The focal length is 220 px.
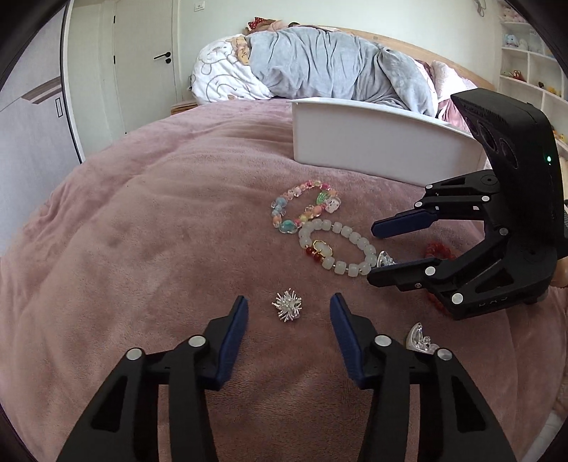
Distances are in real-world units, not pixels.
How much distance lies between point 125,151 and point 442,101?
1.176 m

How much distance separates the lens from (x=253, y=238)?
0.572 ft

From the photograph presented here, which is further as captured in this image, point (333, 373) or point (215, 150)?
point (215, 150)

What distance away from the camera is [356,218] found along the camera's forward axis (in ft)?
0.684

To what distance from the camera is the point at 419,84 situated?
21.58 inches

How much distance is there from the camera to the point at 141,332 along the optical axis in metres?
0.107

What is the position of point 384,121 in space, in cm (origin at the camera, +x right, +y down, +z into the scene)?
(12.6, -15.9, 22.5)

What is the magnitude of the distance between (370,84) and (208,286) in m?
0.979

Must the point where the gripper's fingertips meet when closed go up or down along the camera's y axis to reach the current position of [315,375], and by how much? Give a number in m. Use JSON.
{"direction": "down", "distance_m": 0.037}

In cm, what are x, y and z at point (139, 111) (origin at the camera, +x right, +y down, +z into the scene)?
(-145.2, -132.5, 149.0)

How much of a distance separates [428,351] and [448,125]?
420mm

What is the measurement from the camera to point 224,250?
163mm

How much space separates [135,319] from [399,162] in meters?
0.338

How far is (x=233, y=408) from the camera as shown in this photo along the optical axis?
0.087m

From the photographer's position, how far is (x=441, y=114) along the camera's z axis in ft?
2.230

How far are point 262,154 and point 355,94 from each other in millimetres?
776

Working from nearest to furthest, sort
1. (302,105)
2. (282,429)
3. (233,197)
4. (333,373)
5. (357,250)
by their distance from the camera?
1. (282,429)
2. (333,373)
3. (357,250)
4. (233,197)
5. (302,105)

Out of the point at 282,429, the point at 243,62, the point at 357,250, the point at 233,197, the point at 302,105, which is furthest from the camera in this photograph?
the point at 243,62

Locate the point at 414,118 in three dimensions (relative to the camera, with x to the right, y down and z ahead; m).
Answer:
(0.161, -0.159, 0.204)

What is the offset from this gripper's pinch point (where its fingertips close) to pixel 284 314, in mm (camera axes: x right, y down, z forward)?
(0, 8, 2)

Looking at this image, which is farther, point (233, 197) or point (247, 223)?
point (233, 197)

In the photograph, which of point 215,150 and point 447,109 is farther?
point 447,109

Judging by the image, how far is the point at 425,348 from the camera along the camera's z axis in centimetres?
11.1

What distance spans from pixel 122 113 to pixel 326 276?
2.630 m

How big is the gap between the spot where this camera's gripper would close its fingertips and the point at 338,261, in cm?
6.1

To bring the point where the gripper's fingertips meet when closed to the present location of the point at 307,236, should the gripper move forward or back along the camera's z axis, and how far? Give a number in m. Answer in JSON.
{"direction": "forward", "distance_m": 0.055}

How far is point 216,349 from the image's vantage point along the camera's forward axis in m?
0.073
